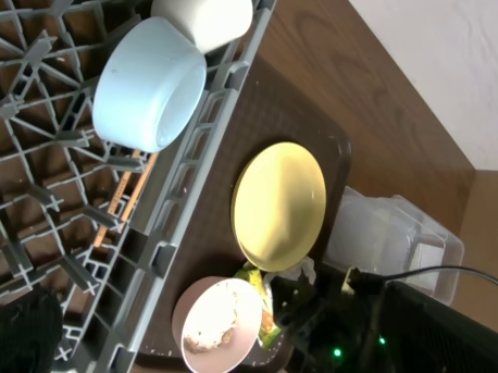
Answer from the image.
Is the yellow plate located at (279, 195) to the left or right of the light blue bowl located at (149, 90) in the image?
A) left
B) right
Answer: B
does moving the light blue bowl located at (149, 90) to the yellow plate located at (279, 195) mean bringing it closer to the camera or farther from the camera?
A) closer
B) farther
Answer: B
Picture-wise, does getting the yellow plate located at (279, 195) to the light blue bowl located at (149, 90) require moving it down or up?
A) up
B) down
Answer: A
